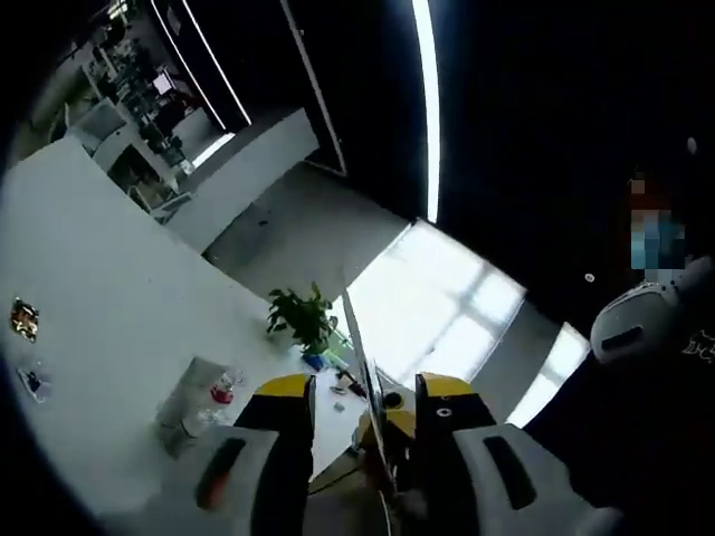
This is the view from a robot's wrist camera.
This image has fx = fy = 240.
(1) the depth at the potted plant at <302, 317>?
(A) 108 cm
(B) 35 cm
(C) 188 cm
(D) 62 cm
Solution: A
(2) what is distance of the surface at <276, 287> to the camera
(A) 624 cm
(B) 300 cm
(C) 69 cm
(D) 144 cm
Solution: B
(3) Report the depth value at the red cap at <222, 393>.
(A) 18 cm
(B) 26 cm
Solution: B
